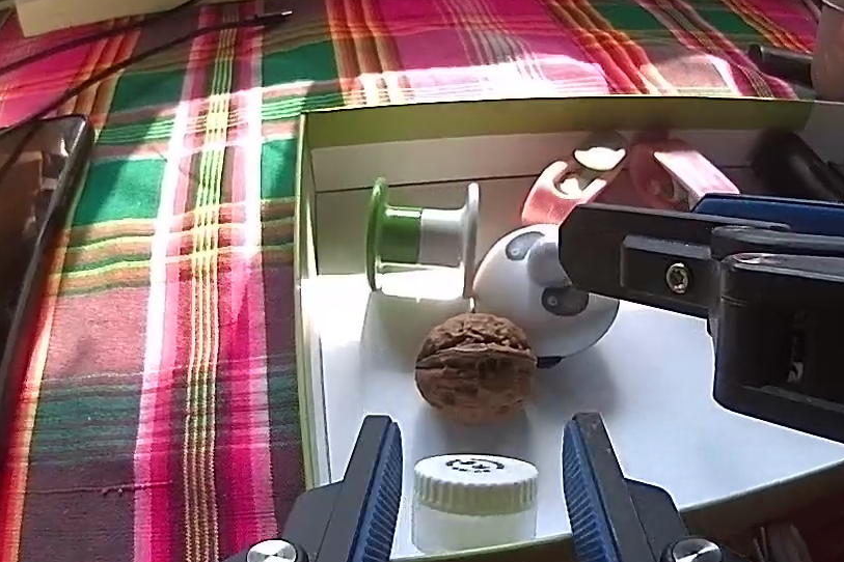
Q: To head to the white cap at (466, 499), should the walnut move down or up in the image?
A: down
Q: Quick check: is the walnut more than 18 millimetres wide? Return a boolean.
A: true
